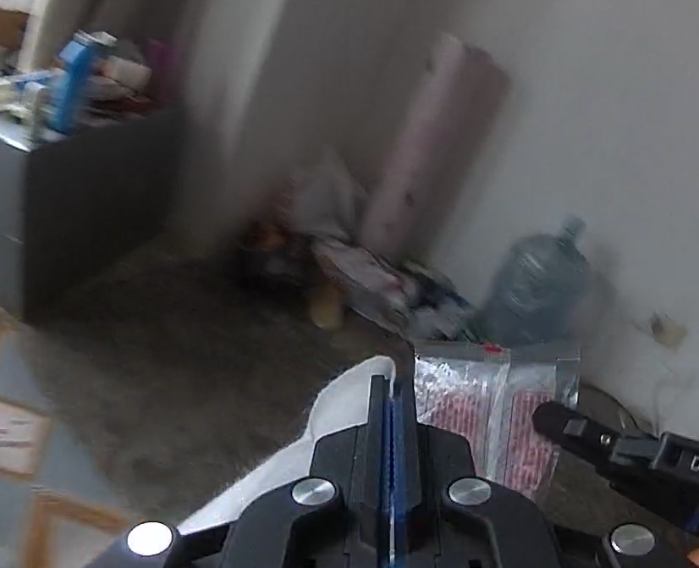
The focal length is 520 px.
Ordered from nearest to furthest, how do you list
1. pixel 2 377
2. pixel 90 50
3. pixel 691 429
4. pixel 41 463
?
1. pixel 41 463
2. pixel 2 377
3. pixel 90 50
4. pixel 691 429

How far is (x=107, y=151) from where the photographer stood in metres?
1.037

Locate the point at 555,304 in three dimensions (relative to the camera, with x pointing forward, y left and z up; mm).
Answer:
(1377, -576, -60)

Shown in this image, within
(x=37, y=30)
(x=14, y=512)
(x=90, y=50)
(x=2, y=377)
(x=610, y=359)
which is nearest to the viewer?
(x=14, y=512)

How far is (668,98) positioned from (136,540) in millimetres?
1643

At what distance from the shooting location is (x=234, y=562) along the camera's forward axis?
0.065 metres

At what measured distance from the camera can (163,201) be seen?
1404 mm

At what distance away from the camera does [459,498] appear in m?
0.080

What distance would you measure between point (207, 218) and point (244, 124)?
0.300m

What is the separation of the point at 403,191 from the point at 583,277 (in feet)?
1.953

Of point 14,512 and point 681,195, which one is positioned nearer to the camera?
point 14,512

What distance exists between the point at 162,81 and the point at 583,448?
4.183 feet

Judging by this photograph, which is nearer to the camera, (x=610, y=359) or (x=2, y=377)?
(x=2, y=377)

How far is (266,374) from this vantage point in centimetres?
116.2

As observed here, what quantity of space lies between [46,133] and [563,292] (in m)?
1.330

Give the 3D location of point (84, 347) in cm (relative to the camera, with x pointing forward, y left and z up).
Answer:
(100.8, 57.2, -13.9)

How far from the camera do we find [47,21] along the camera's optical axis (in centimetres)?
103.5

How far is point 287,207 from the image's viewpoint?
1.545 m

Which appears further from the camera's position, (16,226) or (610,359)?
(610,359)

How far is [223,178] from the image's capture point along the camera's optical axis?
4.517 feet

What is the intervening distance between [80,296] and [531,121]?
1.365 m

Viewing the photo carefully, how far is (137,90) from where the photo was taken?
112.9 centimetres

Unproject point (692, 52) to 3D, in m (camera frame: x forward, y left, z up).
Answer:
(1.176, -1.004, 0.684)
